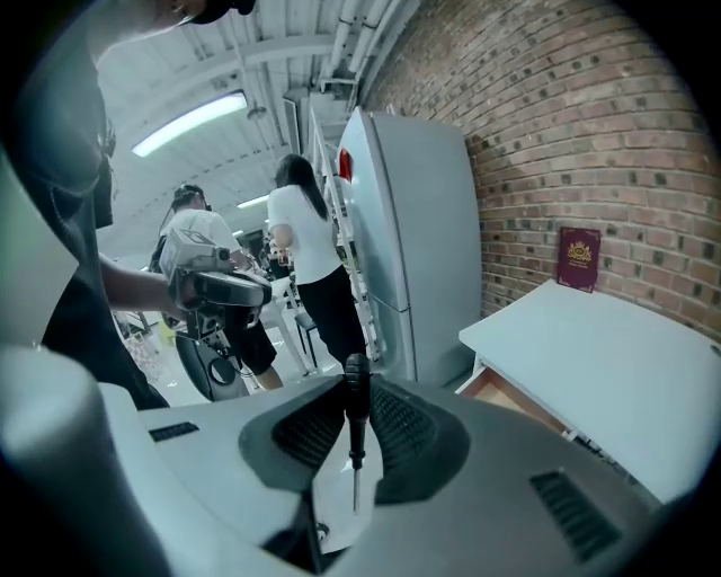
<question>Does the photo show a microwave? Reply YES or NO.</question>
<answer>NO</answer>
<question>What distance is the black-handled screwdriver from the camera at, in millimeters?</question>
<answer>99 millimeters</answer>
<question>Measure the surface at (x=400, y=287) to the surface at (x=278, y=230), straight line. Use millimeters.</question>
<answer>594 millimeters</answer>
<question>Let me know the depth of the surface at (x=237, y=185). Use millimeters.</question>
<answer>2824 millimeters</answer>
